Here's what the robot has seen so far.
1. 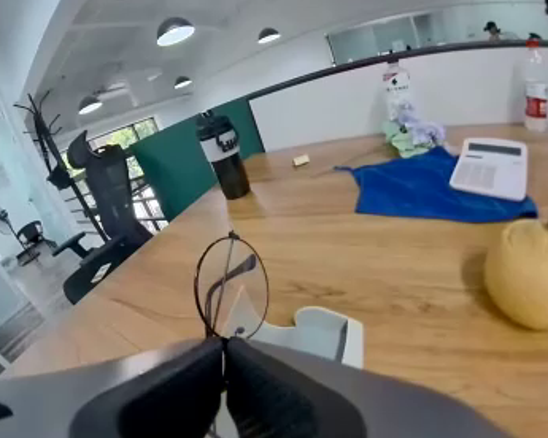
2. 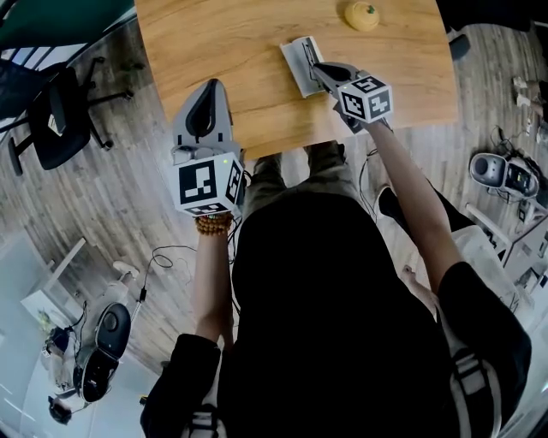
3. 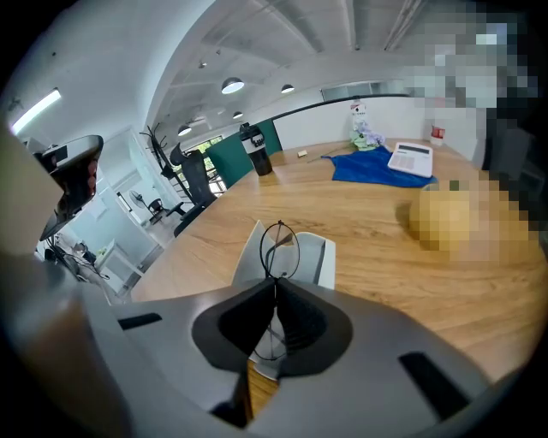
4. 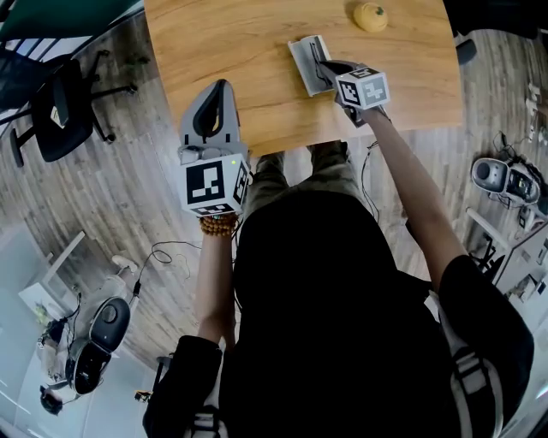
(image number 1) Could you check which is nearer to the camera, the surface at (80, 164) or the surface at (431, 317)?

The surface at (431, 317)

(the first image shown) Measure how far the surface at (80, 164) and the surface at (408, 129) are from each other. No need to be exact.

About 1.43 m

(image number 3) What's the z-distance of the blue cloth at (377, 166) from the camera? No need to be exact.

About 0.27 m

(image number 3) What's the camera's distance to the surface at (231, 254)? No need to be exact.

About 0.23 m

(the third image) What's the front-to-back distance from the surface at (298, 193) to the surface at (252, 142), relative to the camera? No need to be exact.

About 0.10 m

